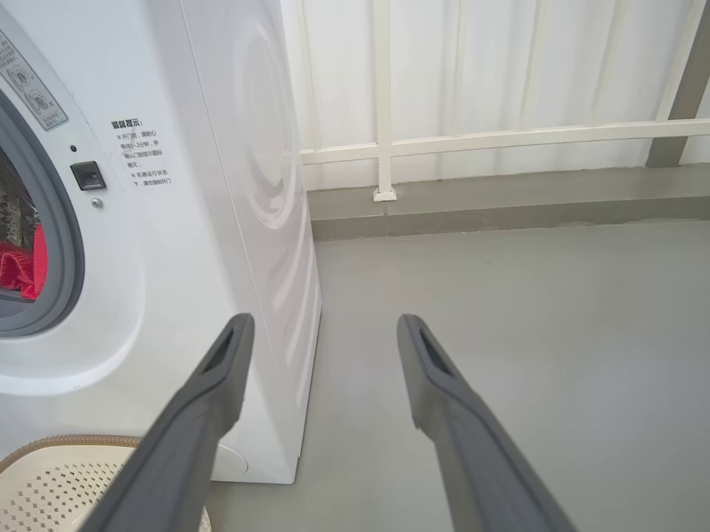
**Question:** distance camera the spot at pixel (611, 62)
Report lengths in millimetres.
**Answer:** 1027 mm

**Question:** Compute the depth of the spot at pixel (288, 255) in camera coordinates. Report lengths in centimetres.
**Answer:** 51.9 cm

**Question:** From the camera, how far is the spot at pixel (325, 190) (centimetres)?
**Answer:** 125.4 cm

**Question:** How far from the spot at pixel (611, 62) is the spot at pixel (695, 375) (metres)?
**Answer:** 0.839 m

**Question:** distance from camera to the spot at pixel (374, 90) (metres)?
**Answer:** 1.042 m

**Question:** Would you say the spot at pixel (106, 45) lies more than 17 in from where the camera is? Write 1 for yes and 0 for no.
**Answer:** 0

